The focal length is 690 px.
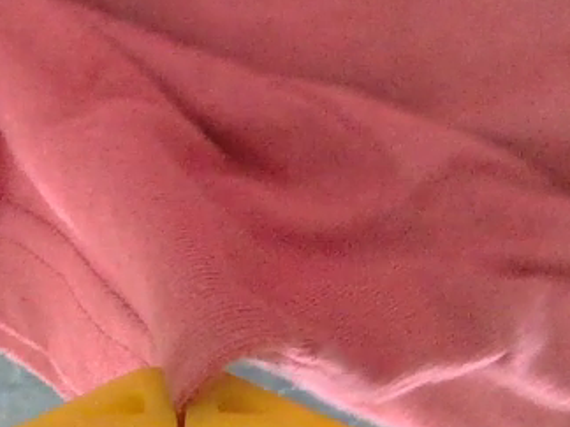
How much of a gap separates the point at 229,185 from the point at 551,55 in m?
0.066

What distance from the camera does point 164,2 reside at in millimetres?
161

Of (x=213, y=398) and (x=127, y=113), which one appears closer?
(x=213, y=398)

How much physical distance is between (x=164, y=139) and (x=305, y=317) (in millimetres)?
46

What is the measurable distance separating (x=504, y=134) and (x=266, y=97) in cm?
4.8

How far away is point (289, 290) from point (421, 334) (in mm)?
26

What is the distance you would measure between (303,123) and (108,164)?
0.139 ft

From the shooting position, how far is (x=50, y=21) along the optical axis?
0.156 meters

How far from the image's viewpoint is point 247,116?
0.150 metres

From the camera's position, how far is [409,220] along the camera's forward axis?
0.144m

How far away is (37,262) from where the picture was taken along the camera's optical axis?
0.529 ft

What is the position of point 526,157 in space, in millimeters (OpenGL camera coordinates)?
(46, 11, -140)

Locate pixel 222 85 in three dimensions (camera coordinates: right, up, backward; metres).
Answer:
(-0.014, 0.029, -0.152)

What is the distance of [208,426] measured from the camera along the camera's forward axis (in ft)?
0.249

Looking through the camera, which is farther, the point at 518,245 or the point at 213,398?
the point at 518,245

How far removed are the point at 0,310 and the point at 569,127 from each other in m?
0.131

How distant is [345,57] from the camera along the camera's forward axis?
0.148 metres

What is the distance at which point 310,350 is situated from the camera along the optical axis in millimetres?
137

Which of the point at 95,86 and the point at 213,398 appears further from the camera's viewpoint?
the point at 95,86

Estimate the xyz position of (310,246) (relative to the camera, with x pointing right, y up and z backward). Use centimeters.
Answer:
(0.5, -0.7, -14.5)

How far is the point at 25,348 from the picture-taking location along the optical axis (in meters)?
0.166
